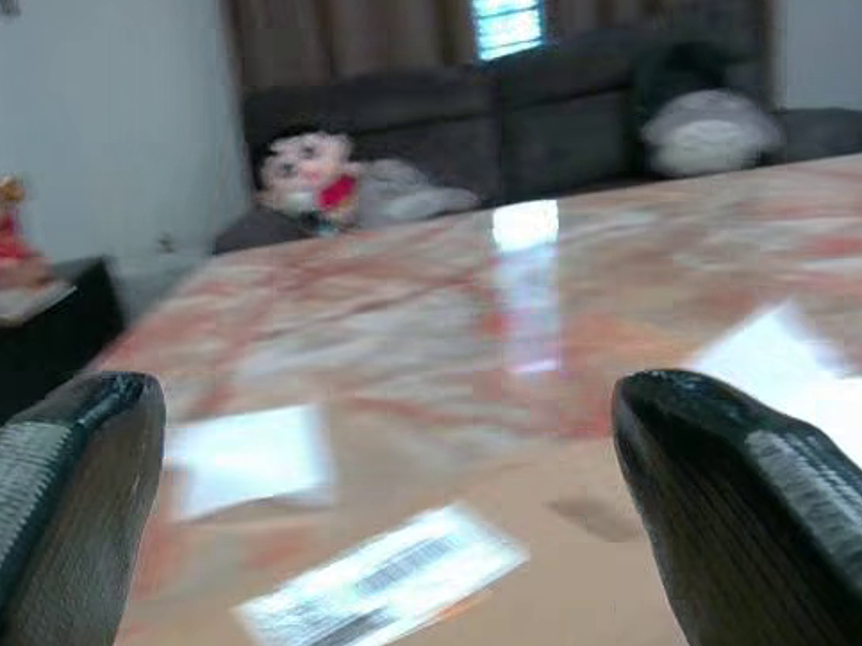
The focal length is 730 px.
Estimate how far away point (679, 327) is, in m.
0.507
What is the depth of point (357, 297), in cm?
72.0
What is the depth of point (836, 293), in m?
0.508
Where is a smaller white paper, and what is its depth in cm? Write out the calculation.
Pixel: (256, 457)
Opposite edges: (182, 473), (328, 452)
Span in the image = √((328 - 182)² + (473 - 452)²) = 148 px
True span ≈ 9.1 cm
Distance = focal length · true span / span in the image = 730 · 9.1 / 148 = 44.9 cm
